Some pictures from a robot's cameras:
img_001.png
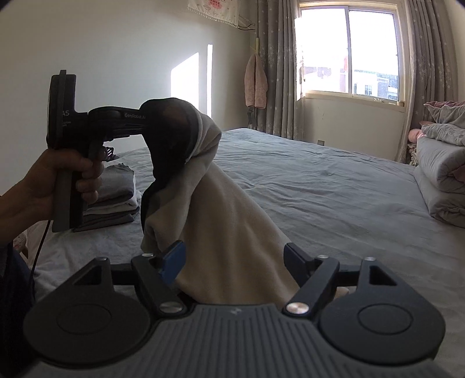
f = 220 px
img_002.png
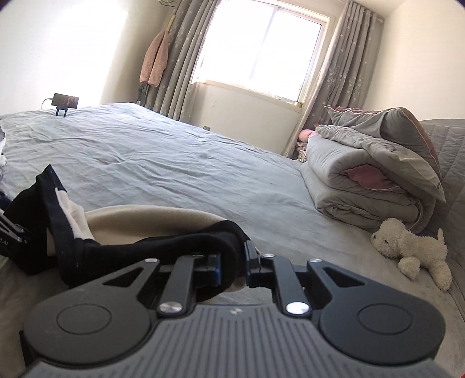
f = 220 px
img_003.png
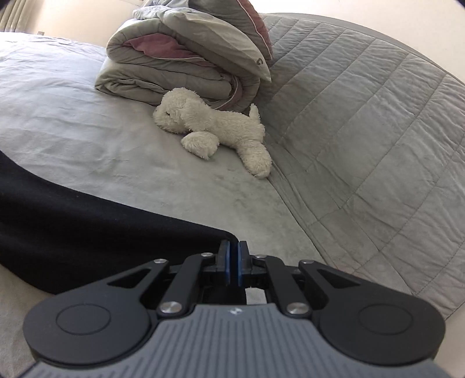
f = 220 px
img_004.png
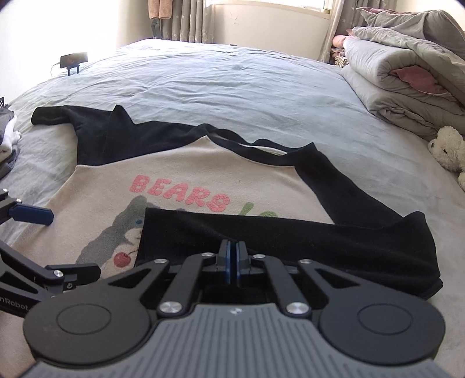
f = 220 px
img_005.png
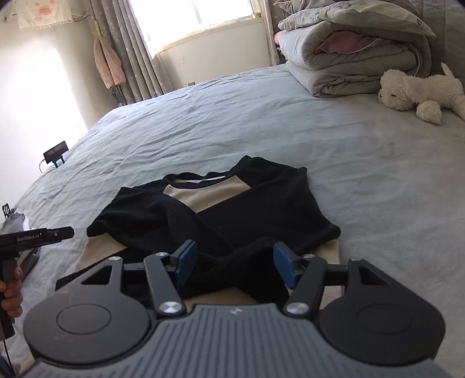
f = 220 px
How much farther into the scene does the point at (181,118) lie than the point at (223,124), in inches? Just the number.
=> 6.2
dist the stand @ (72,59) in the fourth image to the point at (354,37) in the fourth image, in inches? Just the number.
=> 57.3
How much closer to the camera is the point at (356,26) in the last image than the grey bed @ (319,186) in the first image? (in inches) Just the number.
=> 11.5
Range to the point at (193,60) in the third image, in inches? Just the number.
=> 21.9
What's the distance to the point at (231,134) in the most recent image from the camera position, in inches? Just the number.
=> 20.6
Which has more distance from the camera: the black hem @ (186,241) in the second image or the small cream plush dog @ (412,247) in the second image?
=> small cream plush dog
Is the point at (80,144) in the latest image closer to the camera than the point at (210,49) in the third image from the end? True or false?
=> false
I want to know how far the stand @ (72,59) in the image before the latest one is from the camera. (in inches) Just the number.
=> 28.0
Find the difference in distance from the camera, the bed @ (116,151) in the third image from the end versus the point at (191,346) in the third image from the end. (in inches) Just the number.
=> 11.4
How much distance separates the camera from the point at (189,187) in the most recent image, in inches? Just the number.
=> 14.3
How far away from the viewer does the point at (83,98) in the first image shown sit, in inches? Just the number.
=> 52.4
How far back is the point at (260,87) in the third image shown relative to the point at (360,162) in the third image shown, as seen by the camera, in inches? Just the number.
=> 11.6
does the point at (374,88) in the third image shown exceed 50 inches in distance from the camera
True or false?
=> false
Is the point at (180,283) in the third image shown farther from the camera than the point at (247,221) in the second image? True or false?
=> false
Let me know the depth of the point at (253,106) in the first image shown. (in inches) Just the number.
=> 103.7
